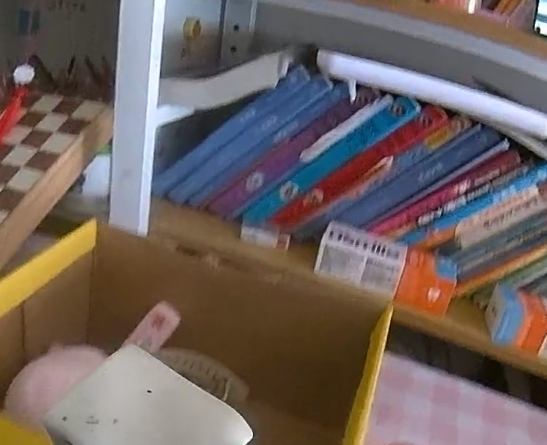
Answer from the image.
For the surface at 276,351 versus the surface at 225,173, the deeper object is the surface at 225,173.
The range from the camera to the surface at 132,51 is 0.531m.
Of the surface at 273,364 and the surface at 542,251, the one farther from the camera is the surface at 542,251.
Relative to the camera, the surface at 422,49 sits at a depth of 0.682m.
Relative to the camera, the surface at 232,27 sits at a depth of 0.773m.
